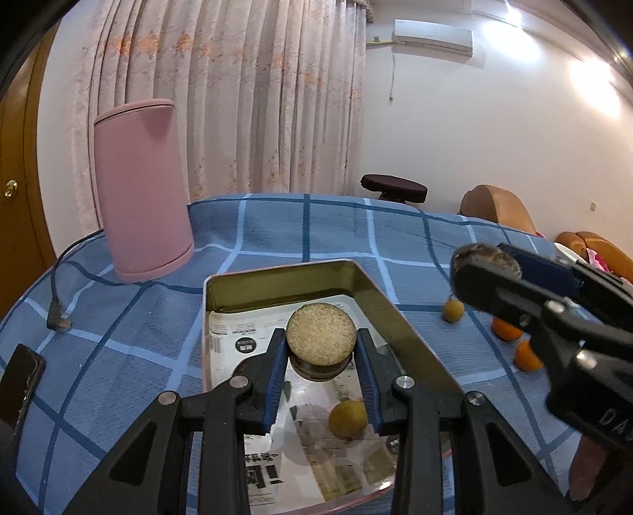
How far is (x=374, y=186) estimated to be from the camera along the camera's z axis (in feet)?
6.49

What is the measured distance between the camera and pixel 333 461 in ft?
0.40

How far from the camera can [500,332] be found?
0.22 meters

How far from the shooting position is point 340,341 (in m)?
0.11

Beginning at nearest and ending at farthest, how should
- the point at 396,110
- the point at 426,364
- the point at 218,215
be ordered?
the point at 426,364 < the point at 218,215 < the point at 396,110

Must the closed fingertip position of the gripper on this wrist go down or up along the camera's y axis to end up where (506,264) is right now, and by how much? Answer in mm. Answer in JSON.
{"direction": "up", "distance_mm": 39}

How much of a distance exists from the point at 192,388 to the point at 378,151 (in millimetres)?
2670

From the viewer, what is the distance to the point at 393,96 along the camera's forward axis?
6.421 feet

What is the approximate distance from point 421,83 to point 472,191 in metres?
1.30

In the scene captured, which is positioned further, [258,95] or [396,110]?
[396,110]

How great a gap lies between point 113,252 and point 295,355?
304 mm

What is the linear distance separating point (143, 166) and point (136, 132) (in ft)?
0.14

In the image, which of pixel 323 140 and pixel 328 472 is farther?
pixel 323 140

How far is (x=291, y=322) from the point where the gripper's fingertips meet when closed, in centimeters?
2.2

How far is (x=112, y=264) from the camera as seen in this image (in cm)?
25.6

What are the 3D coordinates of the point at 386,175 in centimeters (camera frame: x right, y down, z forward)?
(68.8, -99.0, 227.2)

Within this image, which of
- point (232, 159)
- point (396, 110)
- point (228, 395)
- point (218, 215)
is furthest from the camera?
point (396, 110)

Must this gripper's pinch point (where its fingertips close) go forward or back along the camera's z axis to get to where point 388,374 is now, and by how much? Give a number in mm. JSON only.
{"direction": "back", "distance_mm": 47}

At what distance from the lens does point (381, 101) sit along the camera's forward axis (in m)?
2.03

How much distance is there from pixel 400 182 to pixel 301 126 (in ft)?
3.48

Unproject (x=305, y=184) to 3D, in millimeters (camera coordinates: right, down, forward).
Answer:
(-103, -663, 1746)

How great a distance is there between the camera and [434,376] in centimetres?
14.7

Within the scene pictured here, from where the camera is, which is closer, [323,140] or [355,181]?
[323,140]

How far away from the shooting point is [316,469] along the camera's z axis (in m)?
0.12

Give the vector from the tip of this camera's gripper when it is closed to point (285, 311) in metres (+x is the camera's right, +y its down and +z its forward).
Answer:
(-0.034, 0.004, 0.112)

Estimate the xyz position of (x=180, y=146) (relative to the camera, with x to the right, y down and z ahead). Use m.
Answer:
(-0.558, -0.511, 0.769)

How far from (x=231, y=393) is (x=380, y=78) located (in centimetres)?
284.1
